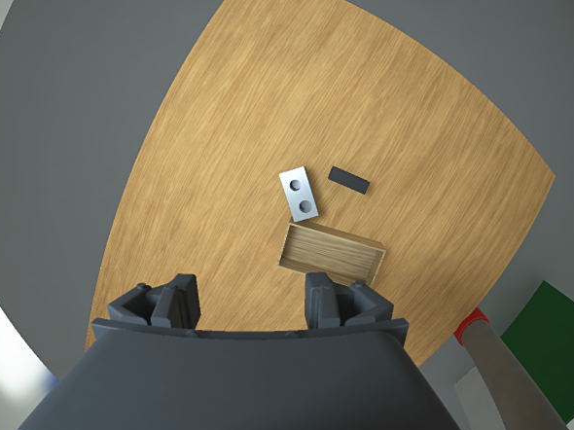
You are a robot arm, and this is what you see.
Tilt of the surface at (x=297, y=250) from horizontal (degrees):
0
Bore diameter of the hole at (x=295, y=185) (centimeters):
1.9
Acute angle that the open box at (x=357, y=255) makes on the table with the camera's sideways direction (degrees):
15
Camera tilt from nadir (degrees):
15
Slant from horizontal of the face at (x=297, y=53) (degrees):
0
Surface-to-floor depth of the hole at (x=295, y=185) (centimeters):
3.3
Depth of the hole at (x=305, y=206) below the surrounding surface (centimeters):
3.3
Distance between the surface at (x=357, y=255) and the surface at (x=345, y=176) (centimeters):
15.9
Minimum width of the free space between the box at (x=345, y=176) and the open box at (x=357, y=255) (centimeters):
8.1
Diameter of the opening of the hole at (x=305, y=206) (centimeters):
2.1
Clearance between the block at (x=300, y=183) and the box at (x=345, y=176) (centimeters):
3.2
